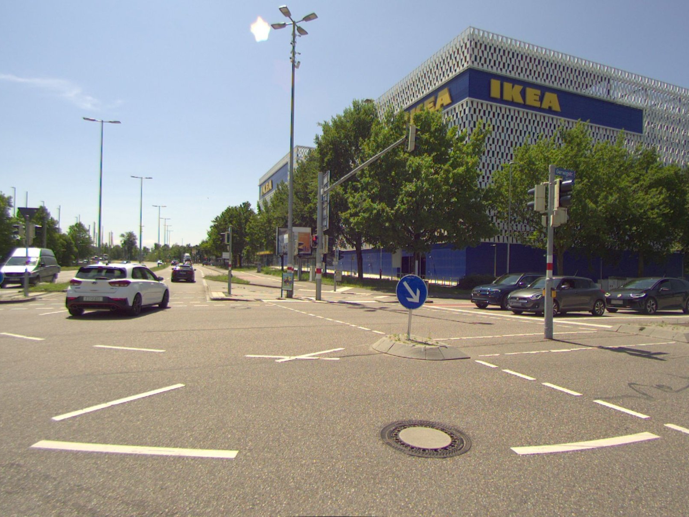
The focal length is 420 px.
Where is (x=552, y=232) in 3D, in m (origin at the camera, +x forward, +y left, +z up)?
(36.10, -17.52, 2.14)

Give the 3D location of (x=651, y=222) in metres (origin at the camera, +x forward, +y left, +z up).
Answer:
(36.18, -25.81, 2.94)

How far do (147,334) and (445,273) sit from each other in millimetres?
47900

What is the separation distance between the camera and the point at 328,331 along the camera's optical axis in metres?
9.15

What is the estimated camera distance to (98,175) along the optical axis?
3302 centimetres

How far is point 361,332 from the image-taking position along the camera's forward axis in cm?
916

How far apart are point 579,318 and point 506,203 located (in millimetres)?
21839

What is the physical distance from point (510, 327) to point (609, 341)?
2.15m

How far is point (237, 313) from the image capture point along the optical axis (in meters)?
12.5

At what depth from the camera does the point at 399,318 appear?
12.2 m

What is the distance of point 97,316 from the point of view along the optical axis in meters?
11.1

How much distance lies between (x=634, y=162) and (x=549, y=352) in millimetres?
40361

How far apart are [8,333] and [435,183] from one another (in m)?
28.4

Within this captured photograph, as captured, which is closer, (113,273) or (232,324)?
(232,324)

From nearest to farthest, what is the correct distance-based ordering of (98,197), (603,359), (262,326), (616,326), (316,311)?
(603,359) < (262,326) < (616,326) < (316,311) < (98,197)

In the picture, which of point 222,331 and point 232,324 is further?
point 232,324

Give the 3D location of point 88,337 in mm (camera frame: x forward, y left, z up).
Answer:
(7873, 4811, -1432)

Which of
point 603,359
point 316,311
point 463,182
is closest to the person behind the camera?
point 603,359

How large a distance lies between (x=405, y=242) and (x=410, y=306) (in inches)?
1159

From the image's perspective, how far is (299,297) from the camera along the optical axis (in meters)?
20.3

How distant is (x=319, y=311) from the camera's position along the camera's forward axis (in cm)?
1381

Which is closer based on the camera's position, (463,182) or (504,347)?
(504,347)

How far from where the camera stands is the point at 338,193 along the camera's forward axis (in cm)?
4266
